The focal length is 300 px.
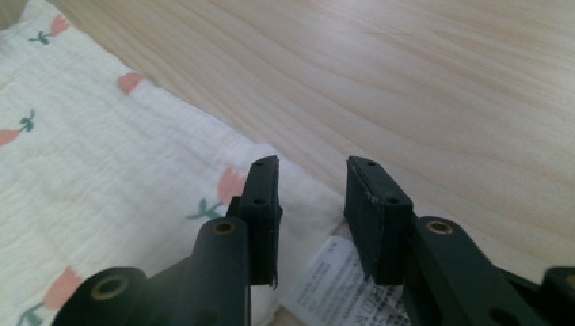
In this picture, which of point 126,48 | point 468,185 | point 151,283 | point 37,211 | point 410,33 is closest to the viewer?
point 151,283

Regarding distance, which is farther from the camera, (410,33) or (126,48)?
(126,48)

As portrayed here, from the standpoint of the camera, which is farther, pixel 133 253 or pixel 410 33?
pixel 410 33

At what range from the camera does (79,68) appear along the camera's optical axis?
0.601ft

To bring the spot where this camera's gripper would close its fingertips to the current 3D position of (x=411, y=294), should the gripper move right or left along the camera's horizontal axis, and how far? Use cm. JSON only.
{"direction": "right", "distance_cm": 2.1}

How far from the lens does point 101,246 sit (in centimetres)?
12.3

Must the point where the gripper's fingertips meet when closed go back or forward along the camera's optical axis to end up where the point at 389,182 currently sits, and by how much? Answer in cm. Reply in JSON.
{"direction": "back", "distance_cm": 3.4}

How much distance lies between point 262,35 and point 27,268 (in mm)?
160

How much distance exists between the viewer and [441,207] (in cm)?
11.1

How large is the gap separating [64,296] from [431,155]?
158 mm

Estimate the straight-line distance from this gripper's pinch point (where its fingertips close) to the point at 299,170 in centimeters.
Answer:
1.6

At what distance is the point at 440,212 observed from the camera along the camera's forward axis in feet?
0.36

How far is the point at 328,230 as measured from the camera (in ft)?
0.37

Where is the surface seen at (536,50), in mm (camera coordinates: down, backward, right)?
(-54, -139, 119)

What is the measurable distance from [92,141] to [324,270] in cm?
13.3

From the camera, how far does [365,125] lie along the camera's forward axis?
13.3cm

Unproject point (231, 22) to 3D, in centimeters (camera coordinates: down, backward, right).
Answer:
(-8.9, -18.4, -3.5)

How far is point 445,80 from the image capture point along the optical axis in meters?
0.14

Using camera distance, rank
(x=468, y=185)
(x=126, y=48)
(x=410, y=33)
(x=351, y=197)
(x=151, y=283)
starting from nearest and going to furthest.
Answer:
(x=151, y=283), (x=351, y=197), (x=468, y=185), (x=410, y=33), (x=126, y=48)

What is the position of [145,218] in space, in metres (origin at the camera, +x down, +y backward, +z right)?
(0.023, -0.126, -0.060)

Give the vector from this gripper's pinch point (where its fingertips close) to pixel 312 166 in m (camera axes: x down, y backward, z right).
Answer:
(-0.007, -0.014, 0.002)

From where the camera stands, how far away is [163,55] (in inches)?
7.01

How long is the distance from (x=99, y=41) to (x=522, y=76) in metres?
0.24

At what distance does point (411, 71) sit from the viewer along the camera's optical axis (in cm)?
14.4

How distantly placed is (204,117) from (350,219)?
90 millimetres

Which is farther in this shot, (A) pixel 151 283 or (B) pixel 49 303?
(B) pixel 49 303

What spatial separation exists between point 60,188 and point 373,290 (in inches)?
5.82
